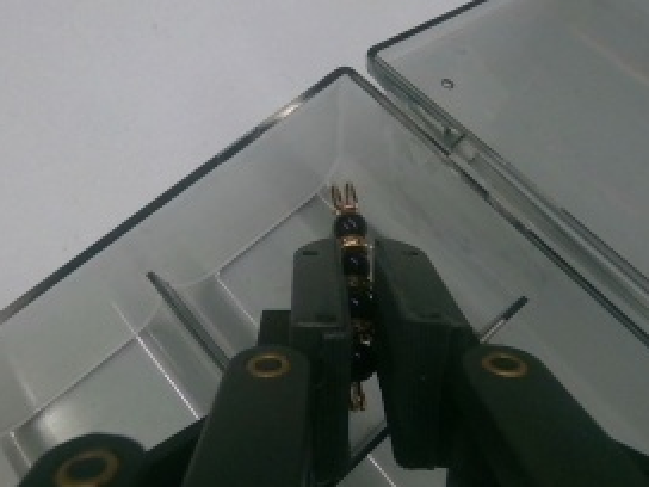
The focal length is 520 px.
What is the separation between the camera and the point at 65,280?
97 millimetres

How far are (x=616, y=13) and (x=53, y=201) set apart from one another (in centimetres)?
19.4

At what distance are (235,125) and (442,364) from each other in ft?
0.37

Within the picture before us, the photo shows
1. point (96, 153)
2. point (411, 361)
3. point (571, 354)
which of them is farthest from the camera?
point (96, 153)

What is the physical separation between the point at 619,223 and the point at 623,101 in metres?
0.04

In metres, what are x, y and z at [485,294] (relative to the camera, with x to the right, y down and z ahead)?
(0.043, 0.014, 0.141)

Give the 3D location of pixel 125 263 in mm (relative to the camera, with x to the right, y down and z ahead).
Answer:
(-42, 4, 107)

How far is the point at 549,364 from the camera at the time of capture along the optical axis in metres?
0.14

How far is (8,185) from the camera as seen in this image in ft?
0.51

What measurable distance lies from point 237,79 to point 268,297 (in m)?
0.08

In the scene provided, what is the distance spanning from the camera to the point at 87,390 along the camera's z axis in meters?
0.13

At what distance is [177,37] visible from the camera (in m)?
0.18

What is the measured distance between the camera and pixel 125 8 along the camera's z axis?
18.1 cm

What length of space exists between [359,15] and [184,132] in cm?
7.3

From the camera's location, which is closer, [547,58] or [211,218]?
[211,218]

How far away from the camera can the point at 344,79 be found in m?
0.11

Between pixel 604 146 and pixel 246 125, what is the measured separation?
0.11 metres

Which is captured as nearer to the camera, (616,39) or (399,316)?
(399,316)

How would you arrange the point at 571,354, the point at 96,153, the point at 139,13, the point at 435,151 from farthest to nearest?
1. the point at 139,13
2. the point at 96,153
3. the point at 571,354
4. the point at 435,151

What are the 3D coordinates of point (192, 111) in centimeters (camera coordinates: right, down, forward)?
(-4.3, -4.2, 16.5)

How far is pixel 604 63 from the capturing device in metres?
0.17

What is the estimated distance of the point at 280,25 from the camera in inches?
7.02

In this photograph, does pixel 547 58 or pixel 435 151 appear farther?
pixel 547 58
